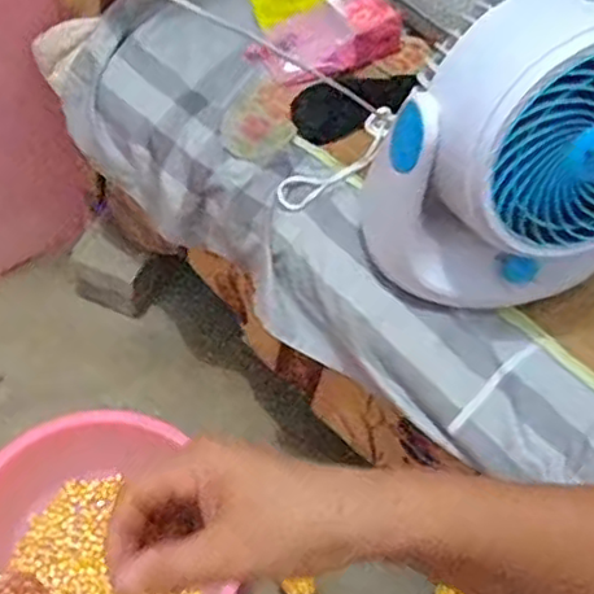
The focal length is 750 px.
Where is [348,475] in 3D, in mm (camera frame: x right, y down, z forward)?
(22, 83, 350)

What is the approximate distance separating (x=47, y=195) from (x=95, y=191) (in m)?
0.070

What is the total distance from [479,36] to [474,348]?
0.273m

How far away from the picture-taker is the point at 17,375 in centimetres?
105.8

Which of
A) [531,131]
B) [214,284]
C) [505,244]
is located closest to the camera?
[531,131]

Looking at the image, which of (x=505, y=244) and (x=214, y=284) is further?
(x=214, y=284)

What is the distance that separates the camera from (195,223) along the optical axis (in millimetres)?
846

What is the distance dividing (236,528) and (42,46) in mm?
742

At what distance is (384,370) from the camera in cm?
73.6

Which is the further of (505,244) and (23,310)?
(23,310)

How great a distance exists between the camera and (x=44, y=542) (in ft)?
2.947

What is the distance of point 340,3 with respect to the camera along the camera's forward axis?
0.938m

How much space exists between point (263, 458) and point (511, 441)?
39.1 cm

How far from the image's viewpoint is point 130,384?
1.098 m

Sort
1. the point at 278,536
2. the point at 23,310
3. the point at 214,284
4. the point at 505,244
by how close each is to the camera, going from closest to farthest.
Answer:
the point at 278,536 → the point at 505,244 → the point at 214,284 → the point at 23,310

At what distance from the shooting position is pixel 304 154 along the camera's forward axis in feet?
2.776

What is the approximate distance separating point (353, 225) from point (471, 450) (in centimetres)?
24.9

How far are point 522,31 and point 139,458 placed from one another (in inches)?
24.02

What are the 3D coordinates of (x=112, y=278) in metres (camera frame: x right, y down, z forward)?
(-0.278, -0.027, 1.098)

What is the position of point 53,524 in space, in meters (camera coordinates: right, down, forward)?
(-0.313, 0.295, 0.912)

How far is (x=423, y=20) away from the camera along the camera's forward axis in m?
0.956

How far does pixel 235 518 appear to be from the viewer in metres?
0.345

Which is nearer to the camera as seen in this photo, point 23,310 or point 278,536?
point 278,536
